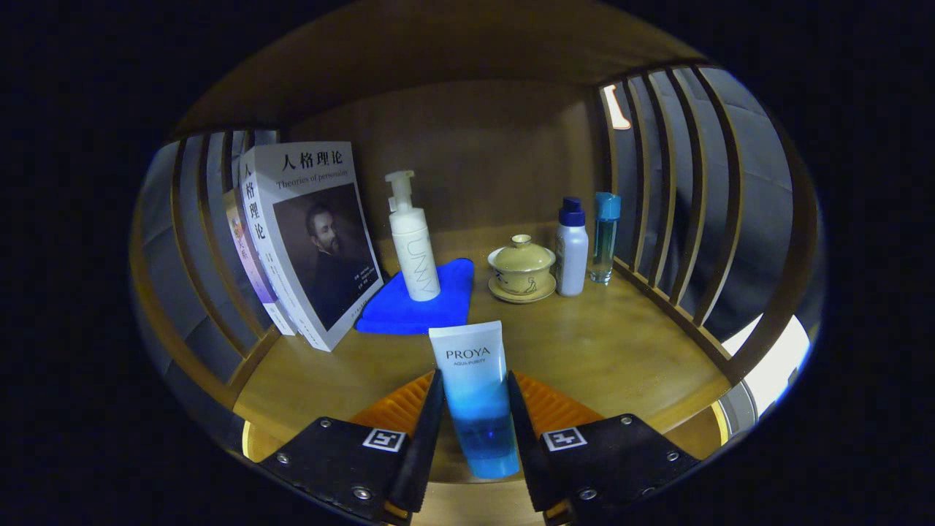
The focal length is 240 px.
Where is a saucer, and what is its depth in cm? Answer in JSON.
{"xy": [521, 299], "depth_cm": 28.1}
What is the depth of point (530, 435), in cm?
6.9
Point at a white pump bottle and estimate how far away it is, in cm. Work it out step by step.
Position in the image: (413, 245)
Edge pixels: (393, 240), (428, 232)
Size in the image = sqrt((428 - 393)^2 + (240 - 232)^2) = 36 px
True size ≈ 4.2 cm
Depth = focal length * true size / size in the image = 240 * 4.2 / 36 = 28.0 cm
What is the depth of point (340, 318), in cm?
26.0
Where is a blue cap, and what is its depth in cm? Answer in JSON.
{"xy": [572, 212], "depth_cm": 24.7}
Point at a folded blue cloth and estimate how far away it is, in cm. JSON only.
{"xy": [417, 317], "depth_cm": 26.2}
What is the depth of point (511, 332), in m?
0.250
